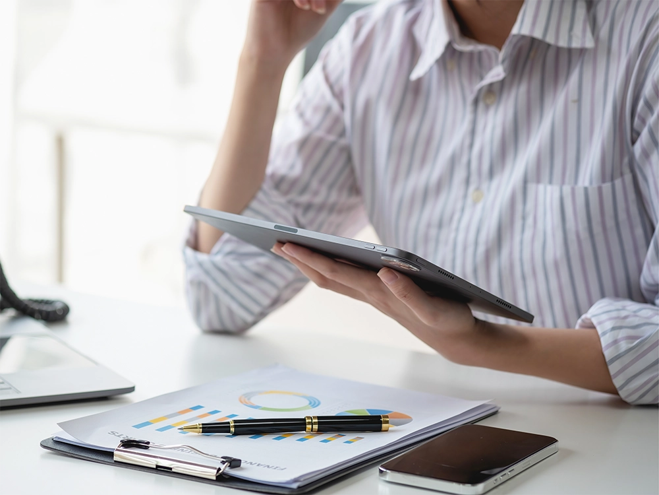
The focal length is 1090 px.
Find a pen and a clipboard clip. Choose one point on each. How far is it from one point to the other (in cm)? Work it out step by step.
Pen: at (293, 424), depth ~ 73.3 cm
Clipboard clip: at (172, 463), depth ~ 67.9 cm
Gap in the image plane ~ 7.5 cm
Depth gap = 73.3 - 67.9 = 5.4 cm
Straight-line distance = sqrt(gap in the image plane**2 + depth gap**2) = sqrt(7.5**2 + 5.4**2) = 9.2 cm
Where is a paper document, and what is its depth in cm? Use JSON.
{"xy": [279, 402], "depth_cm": 81.1}
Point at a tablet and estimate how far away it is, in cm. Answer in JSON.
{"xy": [363, 259], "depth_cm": 79.3}
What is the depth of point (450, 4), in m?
1.15
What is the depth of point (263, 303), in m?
1.14
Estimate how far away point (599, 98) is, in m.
1.06
